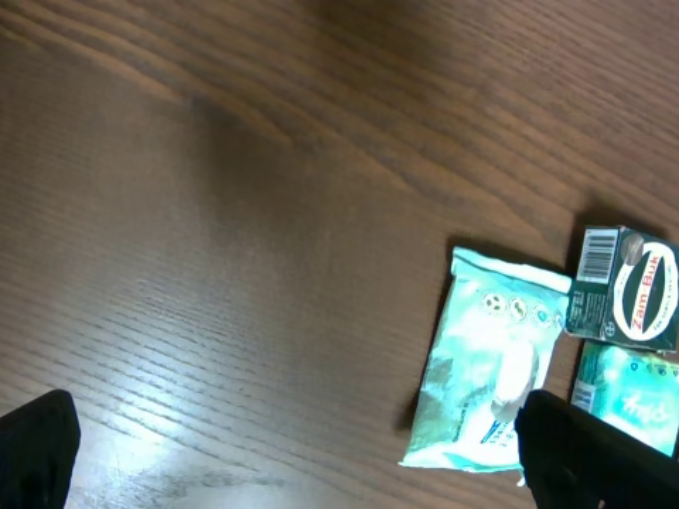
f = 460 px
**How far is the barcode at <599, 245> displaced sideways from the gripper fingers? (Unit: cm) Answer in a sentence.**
The left/right gap between the gripper fingers and the barcode at <599, 245> measures 17.4 cm right.

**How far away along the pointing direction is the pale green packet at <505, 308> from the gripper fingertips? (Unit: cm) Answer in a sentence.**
For the fingertips to be even with the pale green packet at <505, 308>, the arm must advance 13.7 cm.

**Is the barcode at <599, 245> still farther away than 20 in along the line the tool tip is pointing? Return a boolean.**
false

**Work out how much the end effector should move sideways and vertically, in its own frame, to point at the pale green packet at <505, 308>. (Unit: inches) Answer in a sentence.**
The in-plane displacement from the gripper axis to the pale green packet at <505, 308> amounts to 4.5 in right and 2.4 in down.

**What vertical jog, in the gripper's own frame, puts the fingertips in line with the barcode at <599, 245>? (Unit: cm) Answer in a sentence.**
The TCP, moving up or down in the gripper's frame to center on the barcode at <599, 245>, needs to go 3.7 cm down.

